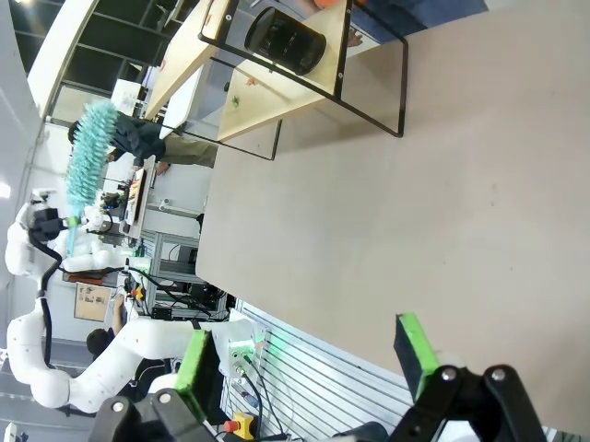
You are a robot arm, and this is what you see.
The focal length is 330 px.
Q: Which would the camera see as farther away: the shelf seen at 277,91 or the spot at 163,261? Reply in plain English.
A: In terms of distance to the camera, between the shelf seen at 277,91 and the spot at 163,261 the larger belongs to the spot at 163,261.
Q: What's the depth to the spot at 187,150? Reply in plain English.
A: Along the camera's viewing axis, the spot at 187,150 is 2.59 m out.
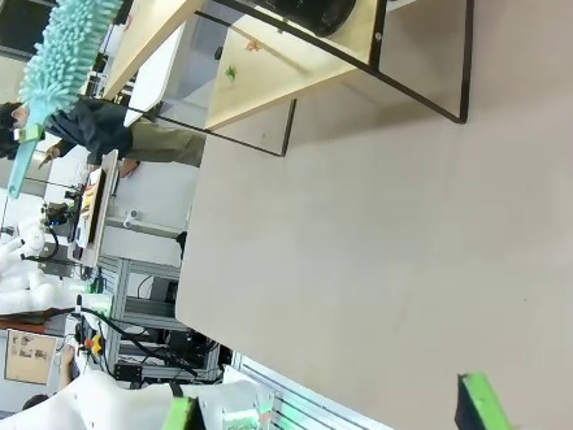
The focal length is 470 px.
Q: Which would the camera see as farther away: the shelf seen at 276,68 or the spot at 34,294? Reply in plain English.
A: In terms of distance to the camera, between the shelf seen at 276,68 and the spot at 34,294 the larger belongs to the spot at 34,294.
Q: What's the depth to the spot at 52,218? Reply in plain English.
A: Along the camera's viewing axis, the spot at 52,218 is 2.35 m out.
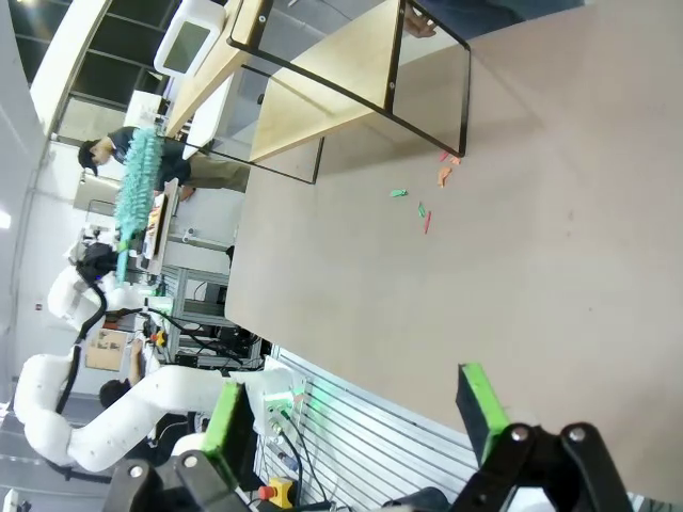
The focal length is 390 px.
Q: Which would the camera see as farther away: the duster seen at 137,187 or the shelf seen at 321,101? Reply in plain English.
A: In terms of distance to the camera, between the duster seen at 137,187 and the shelf seen at 321,101 the larger belongs to the duster.
Q: What's the depth to the spot at 536,235? Reply in plain English.
A: Along the camera's viewing axis, the spot at 536,235 is 0.42 m out.
